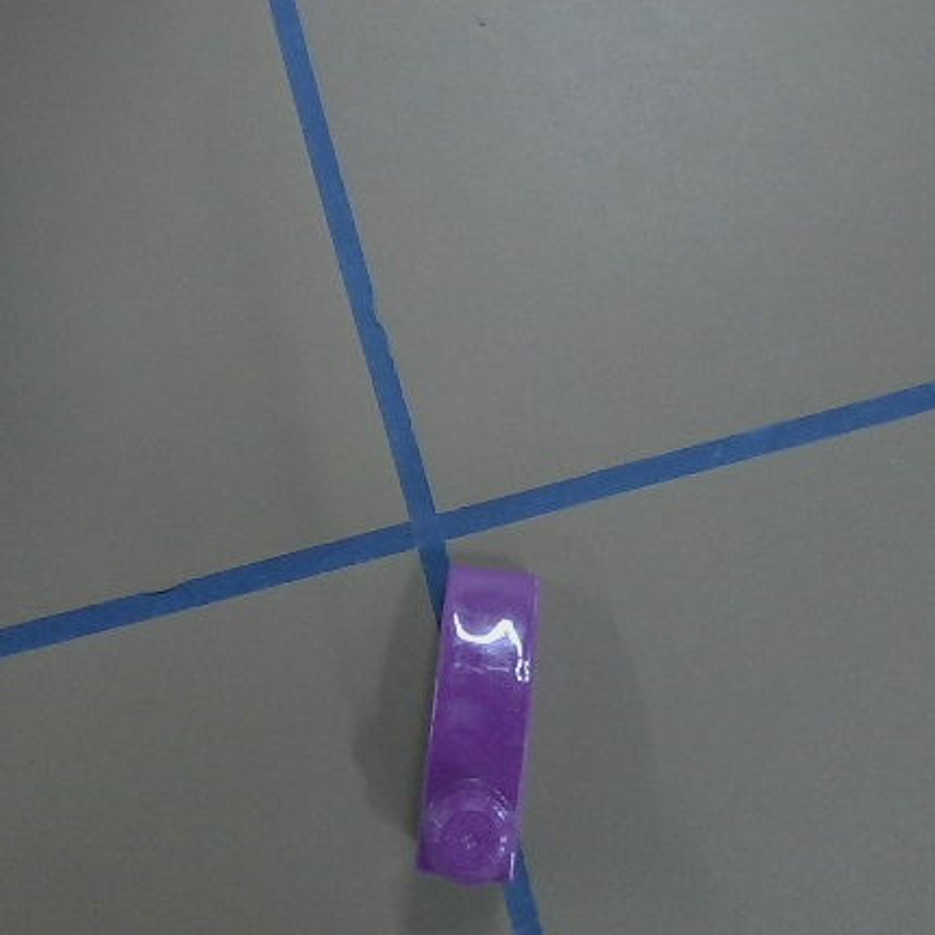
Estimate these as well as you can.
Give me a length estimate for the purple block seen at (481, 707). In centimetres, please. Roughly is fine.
Approx. 10 cm

